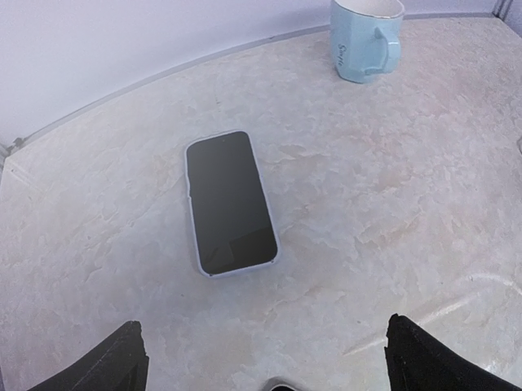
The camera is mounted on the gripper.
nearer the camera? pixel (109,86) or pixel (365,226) pixel (365,226)
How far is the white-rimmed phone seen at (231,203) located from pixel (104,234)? 14.7 centimetres
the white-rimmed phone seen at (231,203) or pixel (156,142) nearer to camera the white-rimmed phone seen at (231,203)
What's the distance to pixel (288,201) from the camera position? 27.9 centimetres
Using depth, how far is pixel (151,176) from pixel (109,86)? 20.2 centimetres
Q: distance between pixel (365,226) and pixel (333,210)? 3.4 centimetres
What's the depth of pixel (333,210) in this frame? 27.0 centimetres
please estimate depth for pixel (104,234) 28.1 centimetres
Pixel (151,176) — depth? 30.7 centimetres
